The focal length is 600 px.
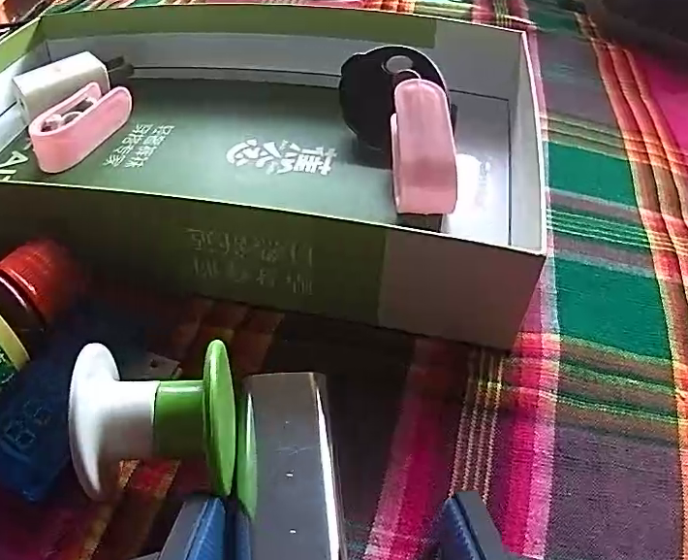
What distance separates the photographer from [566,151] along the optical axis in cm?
23.1

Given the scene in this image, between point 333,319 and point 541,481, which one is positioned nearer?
point 541,481

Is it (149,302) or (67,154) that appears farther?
(67,154)

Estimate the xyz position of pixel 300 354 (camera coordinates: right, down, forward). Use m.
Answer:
(-0.011, 0.019, 0.153)

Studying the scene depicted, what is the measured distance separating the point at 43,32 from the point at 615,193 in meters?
0.28

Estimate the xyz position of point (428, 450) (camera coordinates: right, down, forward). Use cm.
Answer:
(2.0, 3.9, 13.4)

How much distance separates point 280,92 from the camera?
0.827 feet

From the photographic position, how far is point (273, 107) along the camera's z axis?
0.24m

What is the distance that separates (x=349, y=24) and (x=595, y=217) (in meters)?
0.13

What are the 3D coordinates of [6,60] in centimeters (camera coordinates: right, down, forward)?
(-16.3, -11.3, 24.5)

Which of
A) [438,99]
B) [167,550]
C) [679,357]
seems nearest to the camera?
[167,550]

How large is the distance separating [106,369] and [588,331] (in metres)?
0.13

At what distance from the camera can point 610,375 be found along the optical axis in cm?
15.0

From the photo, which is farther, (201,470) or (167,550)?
(201,470)

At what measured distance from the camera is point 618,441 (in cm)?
13.5

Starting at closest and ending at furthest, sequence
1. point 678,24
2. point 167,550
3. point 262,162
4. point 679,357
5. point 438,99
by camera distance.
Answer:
point 167,550, point 679,357, point 438,99, point 262,162, point 678,24

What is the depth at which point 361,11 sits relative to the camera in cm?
23.9

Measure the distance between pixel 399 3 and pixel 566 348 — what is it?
0.28 m

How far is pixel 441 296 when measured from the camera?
146 mm

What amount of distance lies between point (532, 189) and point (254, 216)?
78 millimetres

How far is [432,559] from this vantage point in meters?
0.12

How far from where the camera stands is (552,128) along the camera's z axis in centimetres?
24.4

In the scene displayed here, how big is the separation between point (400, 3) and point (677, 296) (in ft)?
0.86
